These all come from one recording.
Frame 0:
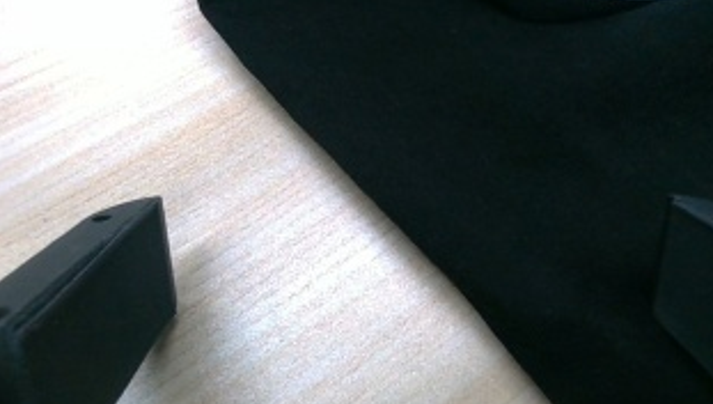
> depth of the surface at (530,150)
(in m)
roughly 0.097 m
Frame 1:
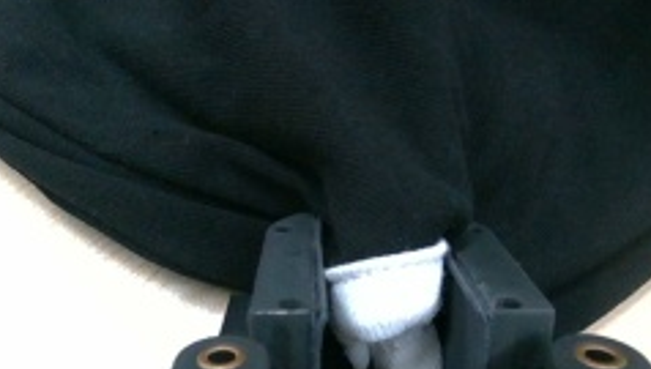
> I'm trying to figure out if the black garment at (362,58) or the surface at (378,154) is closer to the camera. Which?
the surface at (378,154)
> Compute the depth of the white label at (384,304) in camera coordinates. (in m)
roughly 0.094 m
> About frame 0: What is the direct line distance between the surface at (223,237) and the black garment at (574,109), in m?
roughly 0.079 m
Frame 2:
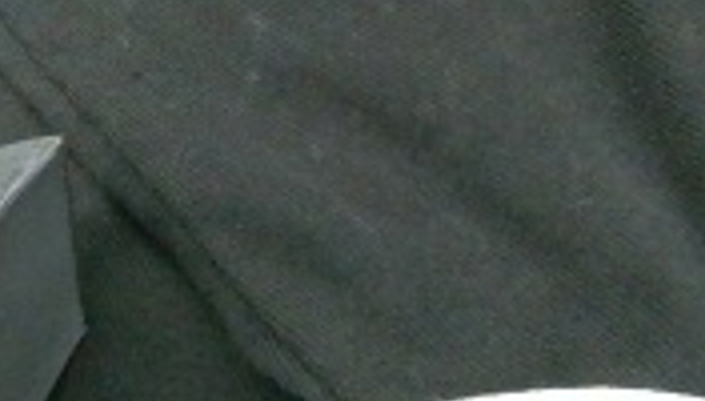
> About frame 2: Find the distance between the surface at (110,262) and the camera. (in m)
roughly 0.118 m
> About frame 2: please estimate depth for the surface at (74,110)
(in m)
roughly 0.118 m
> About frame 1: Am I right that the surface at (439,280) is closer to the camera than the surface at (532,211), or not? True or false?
true
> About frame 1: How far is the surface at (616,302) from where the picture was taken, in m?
roughly 0.125 m
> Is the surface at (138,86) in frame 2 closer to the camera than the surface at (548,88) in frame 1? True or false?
true
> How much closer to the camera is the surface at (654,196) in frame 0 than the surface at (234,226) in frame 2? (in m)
0.020 m
